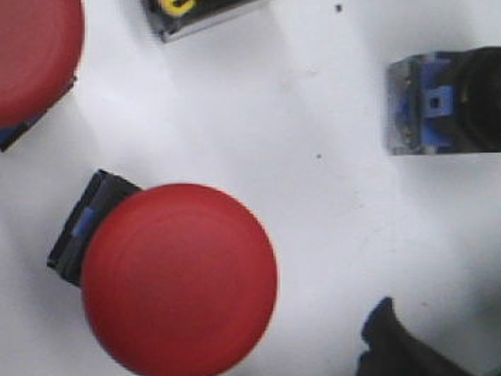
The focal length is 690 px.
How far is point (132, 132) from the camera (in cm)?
20.3
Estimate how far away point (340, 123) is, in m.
0.218
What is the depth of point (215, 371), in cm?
13.4
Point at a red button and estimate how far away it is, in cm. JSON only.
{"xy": [180, 265], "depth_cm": 12.9}
